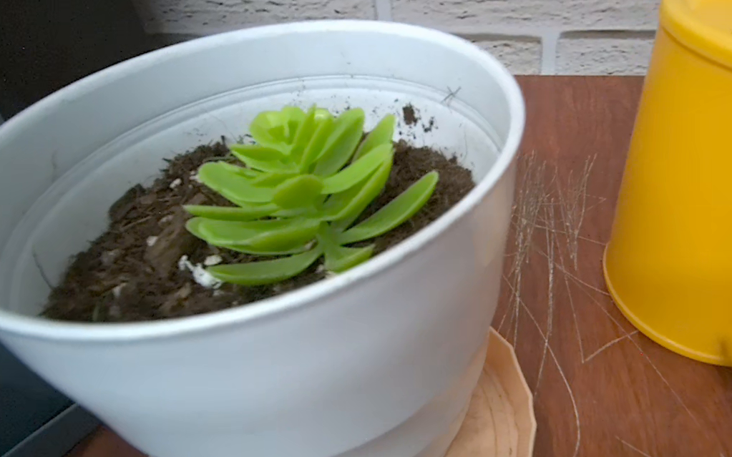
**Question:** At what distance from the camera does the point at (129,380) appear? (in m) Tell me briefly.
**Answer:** The distance between the lens and the point at (129,380) is 0.084 m.

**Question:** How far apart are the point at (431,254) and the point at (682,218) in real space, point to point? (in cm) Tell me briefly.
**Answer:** As the crow flies, the point at (431,254) to the point at (682,218) is 12.6 cm.

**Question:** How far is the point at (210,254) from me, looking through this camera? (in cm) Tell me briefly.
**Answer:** The camera is separated from the point at (210,254) by 13.1 cm.

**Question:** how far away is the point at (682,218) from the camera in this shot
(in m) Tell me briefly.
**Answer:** The point at (682,218) appears at a camera distance of 0.155 m.

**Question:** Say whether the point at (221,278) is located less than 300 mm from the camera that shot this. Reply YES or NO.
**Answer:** YES

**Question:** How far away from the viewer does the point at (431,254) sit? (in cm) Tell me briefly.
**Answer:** The distance between the lens and the point at (431,254) is 8.2 cm.

